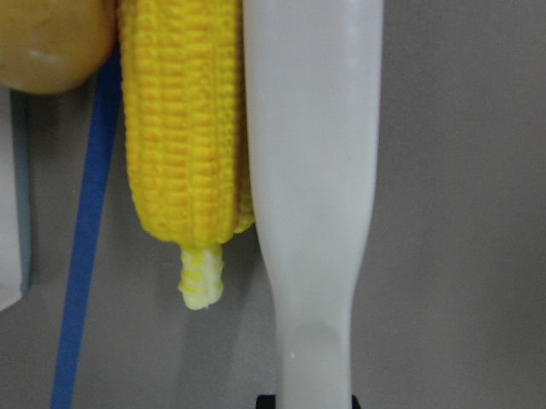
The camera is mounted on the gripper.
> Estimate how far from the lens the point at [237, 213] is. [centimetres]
13.5 cm
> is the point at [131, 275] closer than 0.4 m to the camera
yes
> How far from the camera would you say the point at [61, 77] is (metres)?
0.125 m
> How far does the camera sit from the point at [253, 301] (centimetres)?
19.7 cm
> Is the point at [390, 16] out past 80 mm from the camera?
yes
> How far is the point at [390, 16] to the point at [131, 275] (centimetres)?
16.1 cm
